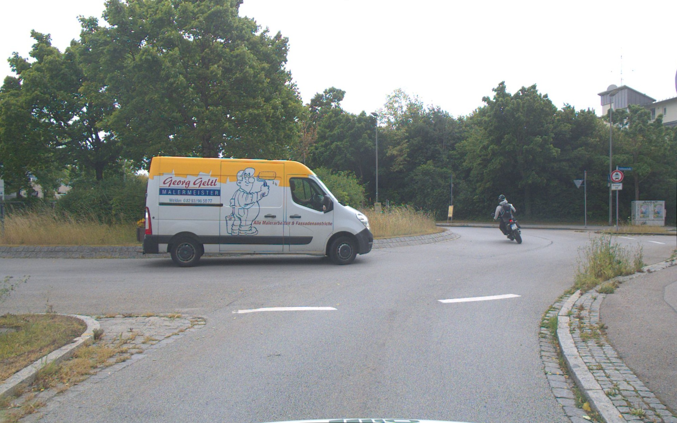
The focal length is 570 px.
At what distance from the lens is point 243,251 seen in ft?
43.7

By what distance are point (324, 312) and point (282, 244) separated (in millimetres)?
5485

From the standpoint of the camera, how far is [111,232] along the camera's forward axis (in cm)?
1833

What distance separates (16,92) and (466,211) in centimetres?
3041

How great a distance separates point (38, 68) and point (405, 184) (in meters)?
31.9

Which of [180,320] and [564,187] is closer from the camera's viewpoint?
[180,320]

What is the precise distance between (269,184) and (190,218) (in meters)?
1.96

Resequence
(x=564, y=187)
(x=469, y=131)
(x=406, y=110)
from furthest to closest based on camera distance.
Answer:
(x=406, y=110), (x=469, y=131), (x=564, y=187)

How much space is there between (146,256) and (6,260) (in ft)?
12.4

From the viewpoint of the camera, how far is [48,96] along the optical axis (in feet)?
78.6

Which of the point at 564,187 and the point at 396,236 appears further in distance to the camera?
the point at 564,187

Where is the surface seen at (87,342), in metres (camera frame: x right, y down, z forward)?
(-2.73, 1.36, 6.05)

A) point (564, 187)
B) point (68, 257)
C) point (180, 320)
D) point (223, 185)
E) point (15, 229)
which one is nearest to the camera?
point (180, 320)

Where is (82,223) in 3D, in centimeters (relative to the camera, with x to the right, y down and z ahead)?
(-864, 49, 1882)

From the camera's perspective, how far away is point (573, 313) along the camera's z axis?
7490 mm

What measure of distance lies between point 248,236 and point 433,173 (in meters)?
32.7

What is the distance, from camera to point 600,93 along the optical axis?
6407 cm

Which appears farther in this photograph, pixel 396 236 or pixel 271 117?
pixel 271 117

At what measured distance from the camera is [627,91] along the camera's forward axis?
6002 cm

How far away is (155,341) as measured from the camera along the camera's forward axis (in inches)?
251

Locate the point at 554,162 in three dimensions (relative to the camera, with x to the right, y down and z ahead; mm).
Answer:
(14068, -2885, 38057)

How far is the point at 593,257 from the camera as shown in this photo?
35.7ft

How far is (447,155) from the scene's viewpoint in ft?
149
